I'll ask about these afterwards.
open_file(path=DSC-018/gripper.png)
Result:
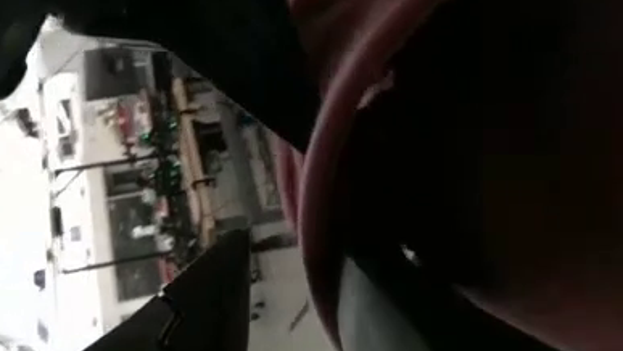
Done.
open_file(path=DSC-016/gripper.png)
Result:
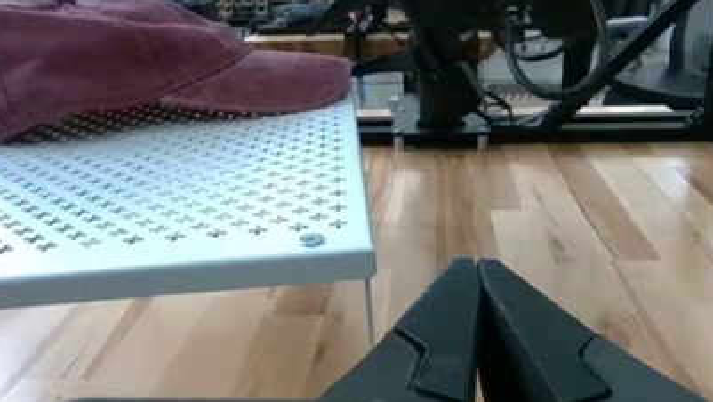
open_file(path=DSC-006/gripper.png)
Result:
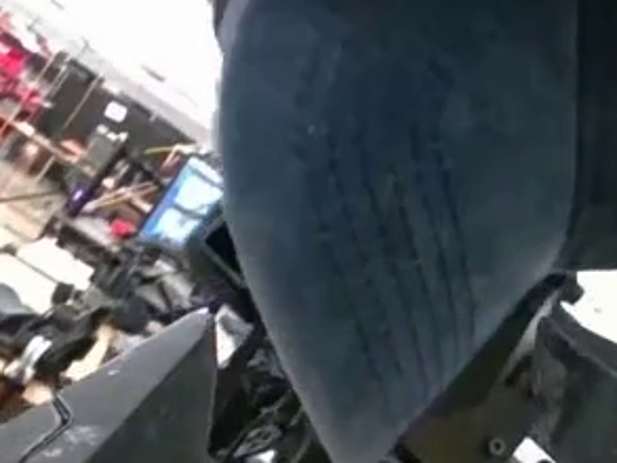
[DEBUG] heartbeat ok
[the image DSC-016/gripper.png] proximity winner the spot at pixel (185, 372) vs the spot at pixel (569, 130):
spot at pixel (185, 372)
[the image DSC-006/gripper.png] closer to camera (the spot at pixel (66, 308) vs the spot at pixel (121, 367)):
spot at pixel (121, 367)
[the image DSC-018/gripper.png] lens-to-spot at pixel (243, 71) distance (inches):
6.2
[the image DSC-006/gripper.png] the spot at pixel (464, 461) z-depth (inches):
8.8
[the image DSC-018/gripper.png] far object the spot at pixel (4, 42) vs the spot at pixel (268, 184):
spot at pixel (268, 184)
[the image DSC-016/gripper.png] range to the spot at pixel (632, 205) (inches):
20.8
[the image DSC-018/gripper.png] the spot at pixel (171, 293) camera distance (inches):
2.9
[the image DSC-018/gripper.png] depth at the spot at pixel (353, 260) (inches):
3.7
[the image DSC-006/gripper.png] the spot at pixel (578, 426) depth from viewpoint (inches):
3.5
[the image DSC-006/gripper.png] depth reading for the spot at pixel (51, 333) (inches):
54.9
